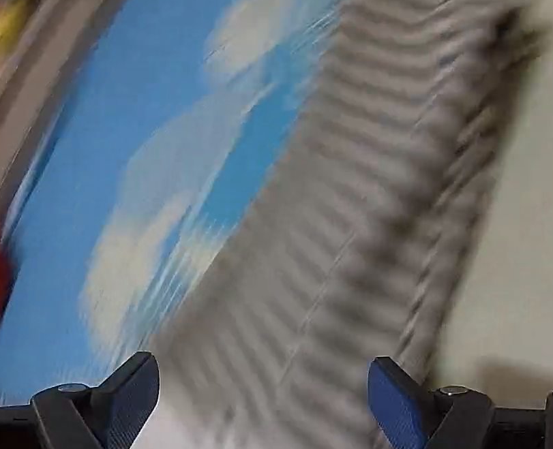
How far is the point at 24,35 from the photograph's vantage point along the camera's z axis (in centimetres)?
111.8

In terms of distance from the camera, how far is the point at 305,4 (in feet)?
1.50

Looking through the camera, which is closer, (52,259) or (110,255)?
(110,255)

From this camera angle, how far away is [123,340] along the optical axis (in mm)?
448

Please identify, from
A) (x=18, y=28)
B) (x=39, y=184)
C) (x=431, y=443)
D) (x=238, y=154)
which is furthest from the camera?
(x=18, y=28)

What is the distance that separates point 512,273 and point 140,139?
0.48 m

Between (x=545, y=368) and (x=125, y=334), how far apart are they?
14.49 inches

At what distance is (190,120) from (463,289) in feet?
1.21

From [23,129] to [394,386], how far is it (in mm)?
1263

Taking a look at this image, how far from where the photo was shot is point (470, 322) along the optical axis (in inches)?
8.91

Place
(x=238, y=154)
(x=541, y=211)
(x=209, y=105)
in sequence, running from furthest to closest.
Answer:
1. (x=209, y=105)
2. (x=238, y=154)
3. (x=541, y=211)

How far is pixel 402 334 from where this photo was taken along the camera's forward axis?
0.24 metres

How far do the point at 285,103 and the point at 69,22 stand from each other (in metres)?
1.02

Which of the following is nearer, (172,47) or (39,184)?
(172,47)

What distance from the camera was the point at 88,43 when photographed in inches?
42.13

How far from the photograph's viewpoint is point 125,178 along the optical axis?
0.58 meters

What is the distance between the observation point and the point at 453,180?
0.25m

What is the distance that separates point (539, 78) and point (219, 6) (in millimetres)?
462

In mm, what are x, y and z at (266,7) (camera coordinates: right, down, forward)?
(-9, -229, 508)

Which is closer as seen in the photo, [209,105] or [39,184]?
[209,105]

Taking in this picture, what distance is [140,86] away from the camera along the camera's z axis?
0.68m

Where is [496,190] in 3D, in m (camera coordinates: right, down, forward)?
(0.112, -0.018, 0.244)

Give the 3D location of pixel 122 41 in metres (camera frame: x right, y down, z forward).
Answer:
(-0.277, -0.334, 0.857)
